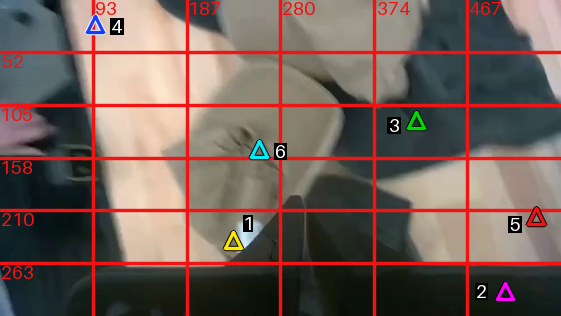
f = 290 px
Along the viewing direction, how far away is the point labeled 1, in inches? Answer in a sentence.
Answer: It's roughly 12.3 inches from the lens.
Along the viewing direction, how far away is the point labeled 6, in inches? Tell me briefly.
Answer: Looks like 12.3 inches.
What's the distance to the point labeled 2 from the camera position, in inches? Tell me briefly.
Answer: Looks like 1.3 inches.
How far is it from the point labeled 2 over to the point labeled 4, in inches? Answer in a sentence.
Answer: That's roughly 19.5 inches.
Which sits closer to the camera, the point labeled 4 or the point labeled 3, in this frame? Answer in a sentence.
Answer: It's the point labeled 3.
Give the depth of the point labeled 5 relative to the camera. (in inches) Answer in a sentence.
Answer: That's 10.6 inches.
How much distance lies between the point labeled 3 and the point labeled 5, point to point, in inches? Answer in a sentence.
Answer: It comes to 6.1 inches.
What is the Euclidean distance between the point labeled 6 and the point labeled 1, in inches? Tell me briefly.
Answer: Roughly 4.1 inches.
